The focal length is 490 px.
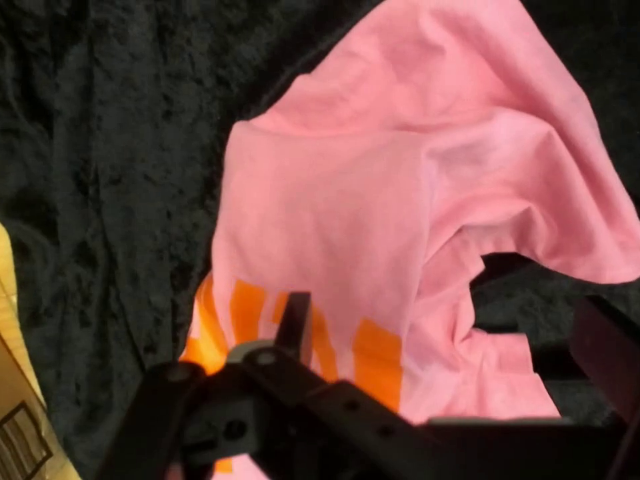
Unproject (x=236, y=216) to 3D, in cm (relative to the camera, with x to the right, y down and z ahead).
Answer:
(-3.6, -1.0, 21.4)

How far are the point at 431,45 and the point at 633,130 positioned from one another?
0.114 metres

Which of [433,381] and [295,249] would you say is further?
[433,381]

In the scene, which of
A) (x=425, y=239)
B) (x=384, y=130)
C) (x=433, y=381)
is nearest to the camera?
(x=425, y=239)

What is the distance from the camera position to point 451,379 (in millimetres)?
243

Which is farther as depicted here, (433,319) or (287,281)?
(433,319)

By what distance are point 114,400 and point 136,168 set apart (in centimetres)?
13.7

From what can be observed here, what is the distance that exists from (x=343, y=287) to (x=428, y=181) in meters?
0.054

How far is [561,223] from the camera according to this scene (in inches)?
8.80

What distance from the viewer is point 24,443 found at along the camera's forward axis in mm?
281

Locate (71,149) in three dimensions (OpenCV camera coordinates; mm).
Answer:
(-126, -46, 257)

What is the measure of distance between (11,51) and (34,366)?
16.7cm

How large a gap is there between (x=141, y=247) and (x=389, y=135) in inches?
5.94

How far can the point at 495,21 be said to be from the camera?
0.686ft

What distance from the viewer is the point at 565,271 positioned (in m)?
0.232

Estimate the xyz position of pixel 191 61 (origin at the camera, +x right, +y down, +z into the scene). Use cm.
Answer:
(-6.4, -8.9, 24.8)

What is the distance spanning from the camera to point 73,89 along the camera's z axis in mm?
251

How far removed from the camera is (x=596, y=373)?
5.53 inches

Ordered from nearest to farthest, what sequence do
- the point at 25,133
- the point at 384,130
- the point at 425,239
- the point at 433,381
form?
the point at 425,239
the point at 384,130
the point at 433,381
the point at 25,133

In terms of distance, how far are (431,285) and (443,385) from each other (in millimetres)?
53

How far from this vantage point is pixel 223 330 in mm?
222

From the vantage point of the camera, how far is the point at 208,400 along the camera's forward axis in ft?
0.355

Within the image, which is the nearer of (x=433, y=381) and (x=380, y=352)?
(x=380, y=352)
